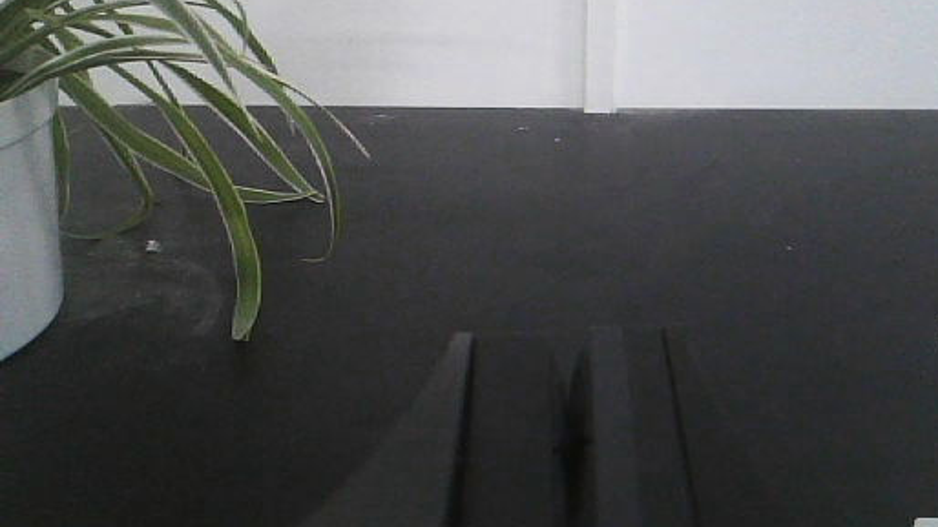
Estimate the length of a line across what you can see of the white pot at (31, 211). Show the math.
Real size ≈ 12.6 cm
Edges: (31, 92), (31, 338)
Size in the image = 338 - 92 = 246 px
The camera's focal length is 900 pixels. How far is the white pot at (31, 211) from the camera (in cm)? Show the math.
Distance = focal length × real size / size in the image = 900 × 12.6 / 246 = 46.1 cm
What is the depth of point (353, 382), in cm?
42.3
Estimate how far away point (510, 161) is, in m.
0.69
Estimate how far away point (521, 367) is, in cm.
10.6
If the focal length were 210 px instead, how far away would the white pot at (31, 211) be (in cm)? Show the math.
Distance = focal length × real size / size in the image = 210 × 12.6 / 246 = 10.8 cm
